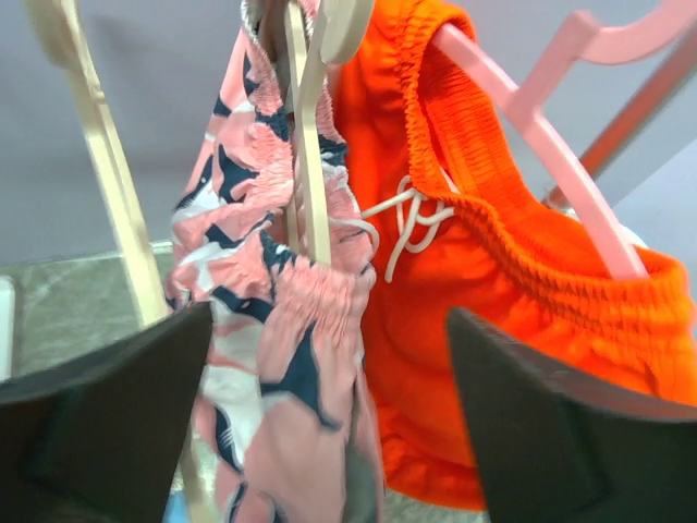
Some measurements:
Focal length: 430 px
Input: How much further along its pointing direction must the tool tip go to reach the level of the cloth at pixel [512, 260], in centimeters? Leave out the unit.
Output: 8.6
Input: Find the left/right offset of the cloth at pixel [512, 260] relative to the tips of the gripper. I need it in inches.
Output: right by 4.1
